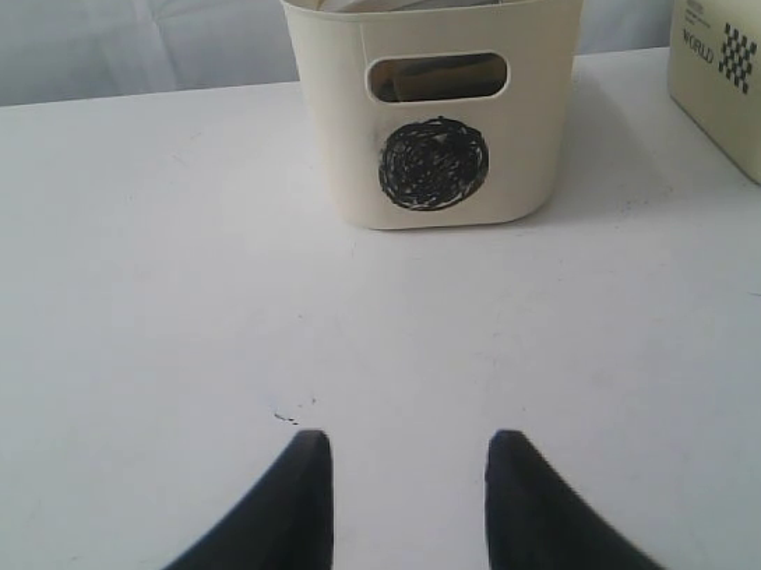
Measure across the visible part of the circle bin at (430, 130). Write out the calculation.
Physical size: about 13.8 cm
Opposite edges: (310, 110), (566, 110)
Apparent size = 566 - 310 = 256 px
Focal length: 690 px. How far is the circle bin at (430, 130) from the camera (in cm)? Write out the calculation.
Depth = focal length * physical size / apparent size = 690 * 13.8 / 256 = 37.2 cm
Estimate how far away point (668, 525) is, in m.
0.247
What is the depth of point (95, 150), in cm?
57.6
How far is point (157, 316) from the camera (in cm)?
37.4
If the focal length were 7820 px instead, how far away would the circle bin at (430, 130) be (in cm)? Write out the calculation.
Depth = focal length * physical size / apparent size = 7820 * 13.8 / 256 = 421.5 cm
